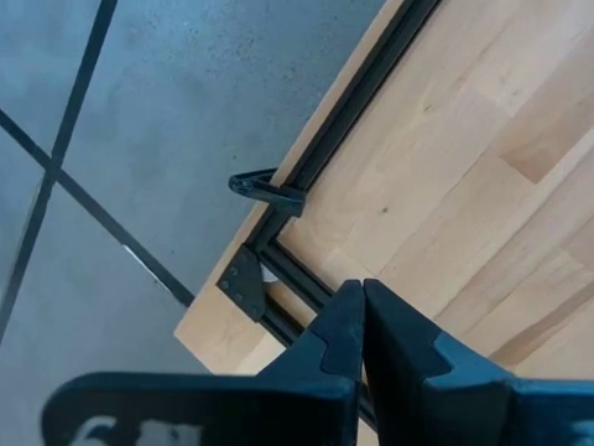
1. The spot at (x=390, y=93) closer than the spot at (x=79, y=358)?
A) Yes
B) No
A) Yes
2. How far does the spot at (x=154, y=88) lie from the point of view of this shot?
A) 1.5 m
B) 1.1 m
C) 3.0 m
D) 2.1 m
A) 1.5 m
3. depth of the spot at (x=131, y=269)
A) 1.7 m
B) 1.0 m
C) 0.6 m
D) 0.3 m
A) 1.7 m
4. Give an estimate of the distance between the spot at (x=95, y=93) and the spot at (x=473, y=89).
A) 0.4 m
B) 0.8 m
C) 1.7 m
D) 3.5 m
C) 1.7 m
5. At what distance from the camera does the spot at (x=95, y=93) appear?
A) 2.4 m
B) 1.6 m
B) 1.6 m
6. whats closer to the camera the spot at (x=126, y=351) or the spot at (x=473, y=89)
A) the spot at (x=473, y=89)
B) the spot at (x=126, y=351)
A) the spot at (x=473, y=89)
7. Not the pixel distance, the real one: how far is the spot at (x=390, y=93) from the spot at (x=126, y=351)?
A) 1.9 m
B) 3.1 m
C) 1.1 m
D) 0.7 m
A) 1.9 m
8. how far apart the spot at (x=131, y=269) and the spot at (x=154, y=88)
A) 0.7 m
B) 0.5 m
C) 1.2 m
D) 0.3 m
A) 0.7 m
